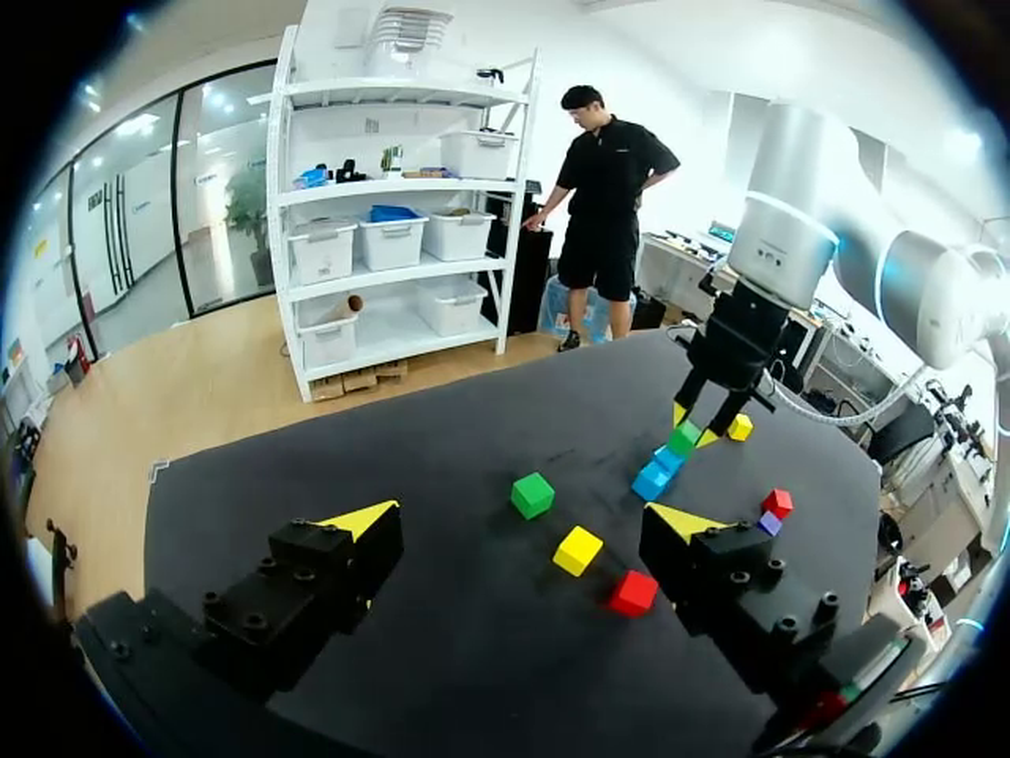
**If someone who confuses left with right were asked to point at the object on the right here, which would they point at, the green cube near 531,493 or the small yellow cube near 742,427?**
the green cube

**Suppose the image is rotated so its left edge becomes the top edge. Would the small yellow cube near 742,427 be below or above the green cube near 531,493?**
below

